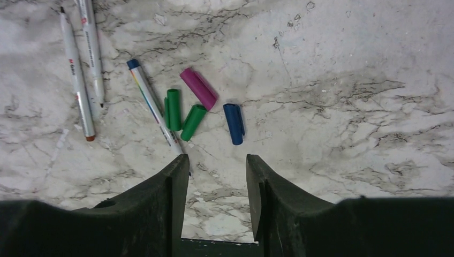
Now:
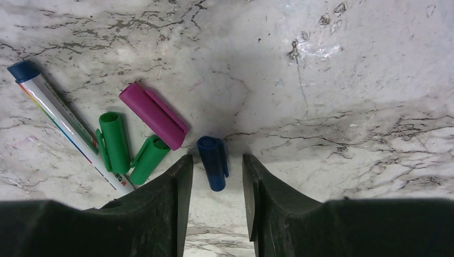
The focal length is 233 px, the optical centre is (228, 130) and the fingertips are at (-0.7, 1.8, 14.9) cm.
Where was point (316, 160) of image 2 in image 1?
[304, 121]
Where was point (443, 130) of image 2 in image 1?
[388, 91]
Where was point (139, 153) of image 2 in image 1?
[186, 118]
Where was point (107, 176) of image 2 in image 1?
[167, 133]
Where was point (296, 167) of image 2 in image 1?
[292, 127]
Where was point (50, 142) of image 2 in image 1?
[135, 112]
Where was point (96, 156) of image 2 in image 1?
[162, 118]
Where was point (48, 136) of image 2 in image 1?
[135, 108]
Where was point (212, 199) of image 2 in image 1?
[235, 159]
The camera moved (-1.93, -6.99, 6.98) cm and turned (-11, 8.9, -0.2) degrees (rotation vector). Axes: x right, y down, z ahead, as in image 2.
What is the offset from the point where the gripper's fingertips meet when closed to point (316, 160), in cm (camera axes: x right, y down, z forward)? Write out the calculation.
In image 1: (304, 121)
Lens distortion: small
Without the rotation = (304, 121) rotated by (11, -8.9, 0.2) degrees = (267, 77)
Parallax in y = 77 - 160 = -83 px
Pixels from centre = 77 - 130 = -53 px
Depth = (focal length × move down - pixels from centre × move ahead) / parallax = (233 × (-6.99) - (-53) × 6.98) / (-83) = (-1628.67 - (-369.94)) / (-83) = -1258.73 / (-83) = 15.2 cm
Right of the camera = (x - centre x) × depth / focal length = (316 - 228) × 15.2 / 233 = 5.7 cm
Down from the camera = (y - centre y) × depth / focal length = (160 - 130) × 15.2 / 233 = 2.0 cm
Offset = (right, down, depth) - fingertips = (5.7, 2.0, 15.2) - (-0.7, 1.8, 14.9) = (6.4, 0.2, 0.3) cm
If I closed now, would that point be between the fingertips? no
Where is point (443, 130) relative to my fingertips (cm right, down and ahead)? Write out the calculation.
In image 1: (388, 91)
Lens distortion: small
Without the rotation = (388, 91) rotated by (11, -8.9, 0.2) degrees = (346, 49)
Parallax in x = 346 - 443 = -97 px
Pixels from centre = 346 - 228 = 118 px
Depth = (focal length × move right - pixels from centre × move ahead) / parallax = (233 × (-1.93) - 118 × 6.98) / (-97) = (-449.69 - 823.64) / (-97) = -1273.33 / (-97) = 13.1 cm
Right of the camera = (x - centre x) × depth / focal length = (443 - 228) × 13.1 / 233 = 12.1 cm
Down from the camera = (y - centre y) × depth / focal length = (130 - 130) × 13.1 / 233 = 0.0 cm
Offset = (right, down, depth) - fingertips = (12.1, 0.0, 13.1) - (-0.7, 1.8, 14.9) = (12.8, -1.8, -1.8) cm
If I closed now, would that point be between the fingertips? no
